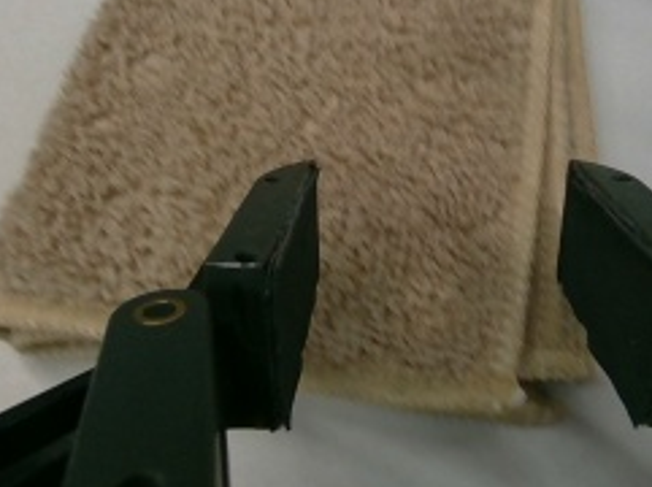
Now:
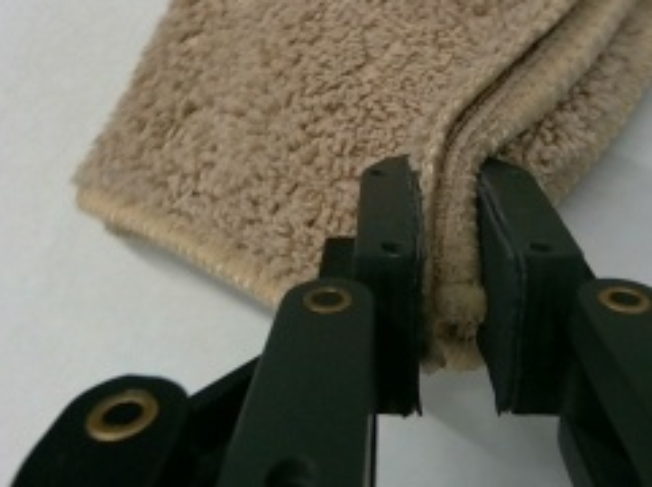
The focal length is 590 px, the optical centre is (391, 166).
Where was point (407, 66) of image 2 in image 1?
moved
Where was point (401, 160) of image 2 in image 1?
moved
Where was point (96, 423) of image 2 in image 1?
on the gripper
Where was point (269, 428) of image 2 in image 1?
on the gripper
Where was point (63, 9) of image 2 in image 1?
out of view
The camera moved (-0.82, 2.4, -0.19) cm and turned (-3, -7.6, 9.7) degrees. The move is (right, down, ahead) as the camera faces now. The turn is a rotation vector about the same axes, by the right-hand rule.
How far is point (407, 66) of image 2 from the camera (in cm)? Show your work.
In image 1: it moved, so can't triangulate
Depth by eye ≈ 11.8 cm
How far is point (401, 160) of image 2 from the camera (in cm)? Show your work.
In image 1: it moved, so can't triangulate
Depth by eye ≈ 9.9 cm
